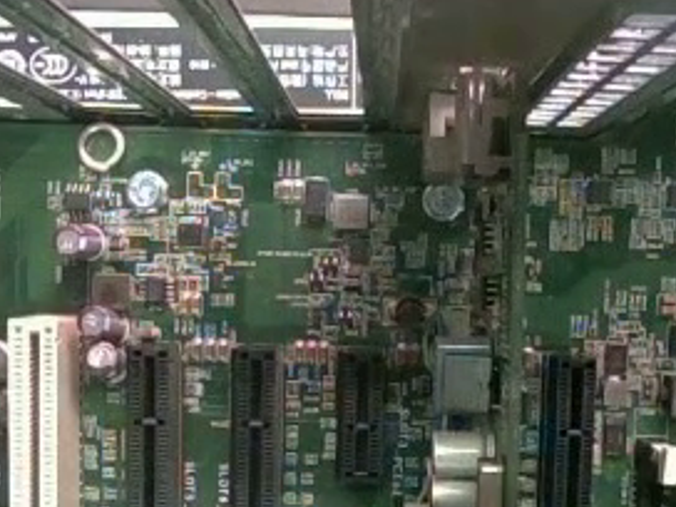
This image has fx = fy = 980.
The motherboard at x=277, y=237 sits 20cm from the camera.
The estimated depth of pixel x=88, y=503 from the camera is 20cm.
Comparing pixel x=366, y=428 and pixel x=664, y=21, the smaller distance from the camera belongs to pixel x=664, y=21.
